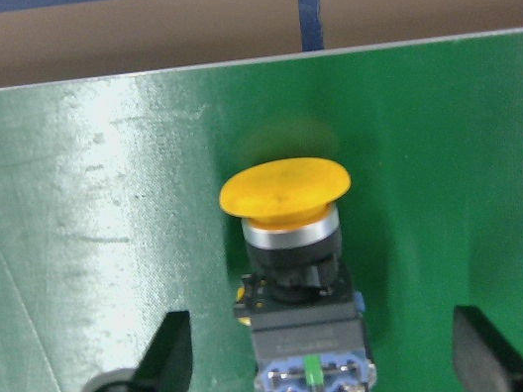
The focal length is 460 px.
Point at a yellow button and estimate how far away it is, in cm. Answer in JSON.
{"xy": [284, 193], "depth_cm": 14.4}
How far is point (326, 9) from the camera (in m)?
0.214
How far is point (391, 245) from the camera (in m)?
0.163
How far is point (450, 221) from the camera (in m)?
0.161
